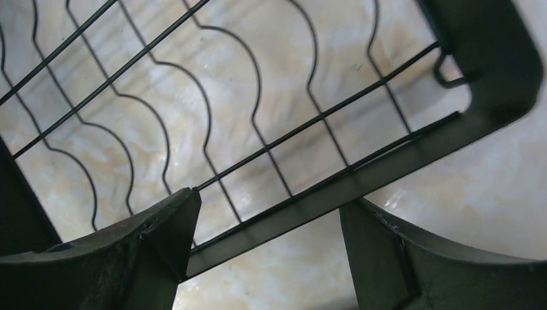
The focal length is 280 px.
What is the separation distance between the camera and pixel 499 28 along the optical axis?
0.144 metres

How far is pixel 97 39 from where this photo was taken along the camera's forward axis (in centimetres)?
20.3

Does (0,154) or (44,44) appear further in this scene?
(0,154)

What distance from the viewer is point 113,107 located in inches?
8.18

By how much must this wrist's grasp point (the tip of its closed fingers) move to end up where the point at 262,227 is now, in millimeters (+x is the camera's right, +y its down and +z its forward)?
(-4, 27, 37)

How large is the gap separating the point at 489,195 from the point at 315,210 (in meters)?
0.099

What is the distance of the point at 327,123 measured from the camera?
0.173m

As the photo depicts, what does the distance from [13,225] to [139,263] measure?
232 mm

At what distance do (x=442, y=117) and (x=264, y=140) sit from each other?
10.6 cm

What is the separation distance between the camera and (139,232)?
0.088m

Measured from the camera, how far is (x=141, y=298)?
8.7 cm

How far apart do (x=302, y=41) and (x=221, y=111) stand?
6.8 centimetres

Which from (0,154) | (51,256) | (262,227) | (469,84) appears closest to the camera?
(51,256)

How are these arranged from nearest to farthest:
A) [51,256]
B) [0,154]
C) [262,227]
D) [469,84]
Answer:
[51,256], [469,84], [262,227], [0,154]

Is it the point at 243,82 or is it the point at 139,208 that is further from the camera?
the point at 139,208

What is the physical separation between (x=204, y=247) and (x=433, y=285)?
170 mm

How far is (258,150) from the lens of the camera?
0.185 m

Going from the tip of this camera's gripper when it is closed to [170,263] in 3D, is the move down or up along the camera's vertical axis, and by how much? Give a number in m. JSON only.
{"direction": "down", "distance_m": 0.022}

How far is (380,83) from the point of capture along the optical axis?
16.2 centimetres

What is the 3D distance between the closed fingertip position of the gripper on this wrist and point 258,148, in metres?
0.045

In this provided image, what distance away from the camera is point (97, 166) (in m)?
0.218

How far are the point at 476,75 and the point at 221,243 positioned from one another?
188 millimetres

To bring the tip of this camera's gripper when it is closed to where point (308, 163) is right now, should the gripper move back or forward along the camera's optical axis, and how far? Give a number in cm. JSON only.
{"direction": "forward", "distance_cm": 3.0}

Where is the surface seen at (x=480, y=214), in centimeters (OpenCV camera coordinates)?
(11.9, 3.3, 15.9)

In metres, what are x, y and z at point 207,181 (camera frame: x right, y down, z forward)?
(-0.047, 0.018, 0.198)

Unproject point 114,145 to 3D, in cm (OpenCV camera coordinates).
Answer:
(-12.2, -0.9, 21.2)

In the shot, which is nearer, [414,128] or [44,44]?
[414,128]
